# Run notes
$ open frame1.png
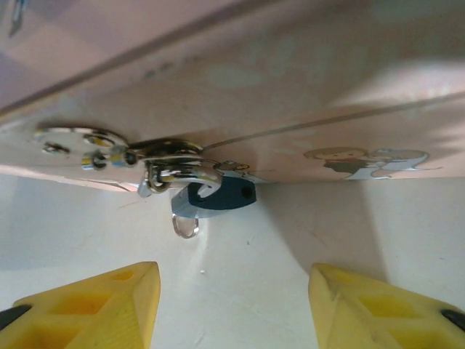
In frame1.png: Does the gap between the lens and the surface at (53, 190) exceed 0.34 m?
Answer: nope
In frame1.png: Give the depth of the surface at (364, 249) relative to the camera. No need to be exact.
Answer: Around 0.09 m.
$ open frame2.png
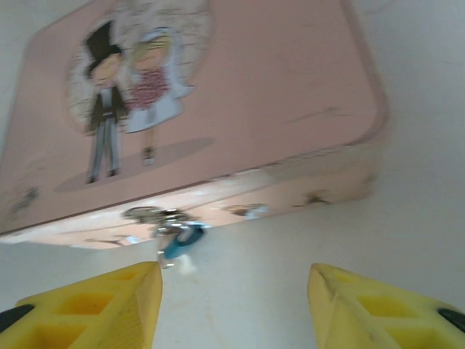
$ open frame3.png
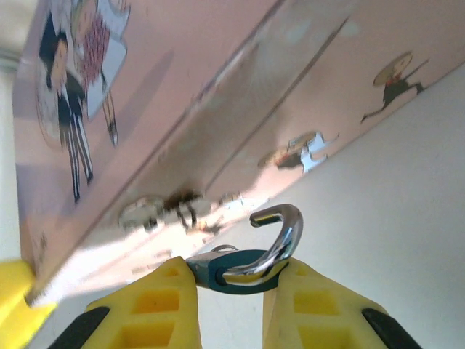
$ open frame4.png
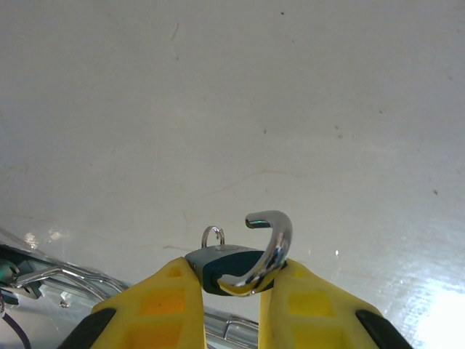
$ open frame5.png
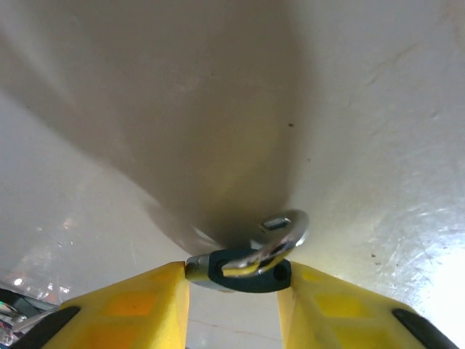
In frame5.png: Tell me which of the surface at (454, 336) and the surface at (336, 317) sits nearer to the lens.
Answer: It's the surface at (336, 317).
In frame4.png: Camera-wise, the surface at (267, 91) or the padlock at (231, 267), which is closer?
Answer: Pretty sure it's the padlock at (231, 267).
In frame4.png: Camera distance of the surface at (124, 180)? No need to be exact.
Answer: Roughly 0.17 m from the viewpoint.
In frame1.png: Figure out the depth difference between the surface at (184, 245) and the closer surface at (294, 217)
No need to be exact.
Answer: by 0.03 m
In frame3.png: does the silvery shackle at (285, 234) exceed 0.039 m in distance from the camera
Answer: yep
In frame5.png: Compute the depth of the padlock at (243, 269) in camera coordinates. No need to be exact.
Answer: Maybe 0.08 m.
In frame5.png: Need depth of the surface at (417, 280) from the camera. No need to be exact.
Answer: It's roughly 0.08 m from the lens.
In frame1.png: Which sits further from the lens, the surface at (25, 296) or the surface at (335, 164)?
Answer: I think the surface at (25, 296).
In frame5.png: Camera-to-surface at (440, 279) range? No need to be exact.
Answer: About 0.08 m from the camera.
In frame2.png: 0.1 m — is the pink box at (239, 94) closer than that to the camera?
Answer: nope
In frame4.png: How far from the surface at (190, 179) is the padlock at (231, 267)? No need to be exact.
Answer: About 0.08 m apart.
